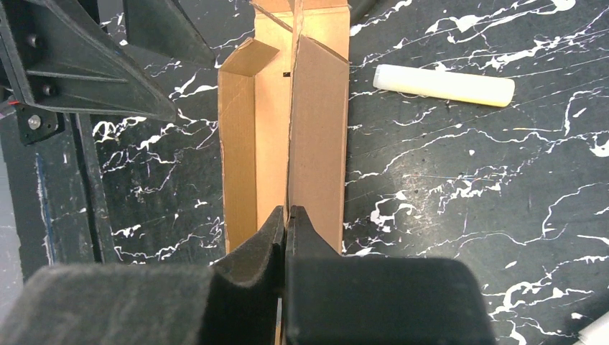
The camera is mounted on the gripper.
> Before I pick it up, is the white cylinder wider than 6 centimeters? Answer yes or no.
no
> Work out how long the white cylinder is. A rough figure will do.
approx. 12 centimeters
